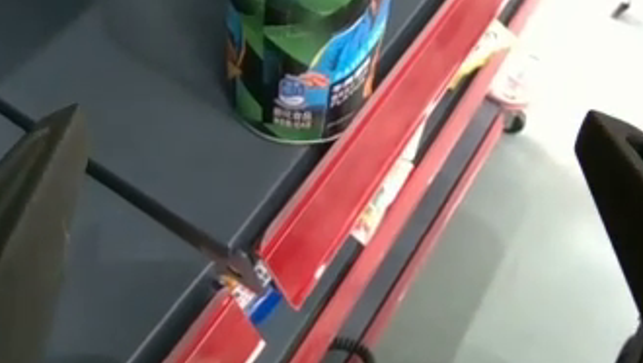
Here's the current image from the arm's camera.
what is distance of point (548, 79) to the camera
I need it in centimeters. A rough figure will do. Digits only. 163
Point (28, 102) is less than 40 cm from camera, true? yes
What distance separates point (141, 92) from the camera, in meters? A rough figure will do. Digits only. 0.29
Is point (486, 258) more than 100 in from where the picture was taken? no
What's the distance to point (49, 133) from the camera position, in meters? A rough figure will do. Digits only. 0.11
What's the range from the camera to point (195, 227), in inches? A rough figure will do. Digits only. 10
